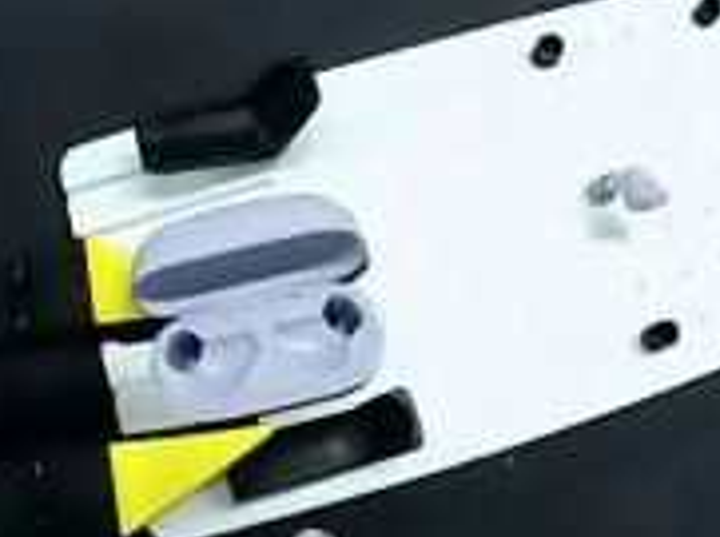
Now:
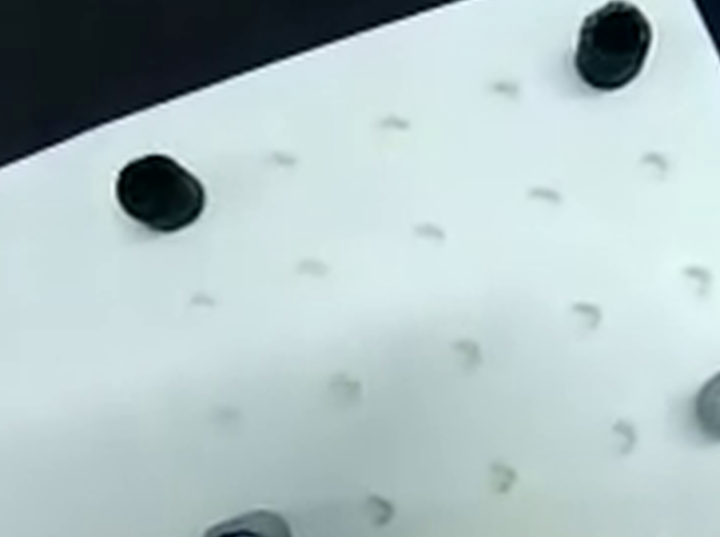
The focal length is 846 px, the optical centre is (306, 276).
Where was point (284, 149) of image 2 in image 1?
[592, 39]
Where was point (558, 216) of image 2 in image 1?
[698, 73]
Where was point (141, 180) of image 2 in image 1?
[546, 43]
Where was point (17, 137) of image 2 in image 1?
[451, 24]
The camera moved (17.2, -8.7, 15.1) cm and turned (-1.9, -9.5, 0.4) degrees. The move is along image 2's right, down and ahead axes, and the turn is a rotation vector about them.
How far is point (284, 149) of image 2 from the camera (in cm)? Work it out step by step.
In image 1: (592, 39)
Lens distortion: too large to triangulate
Estimated depth ≈ 14.5 cm
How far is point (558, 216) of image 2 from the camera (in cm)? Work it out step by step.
In image 1: (698, 73)
Lens distortion: too large to triangulate
Estimated depth ≈ 13.3 cm
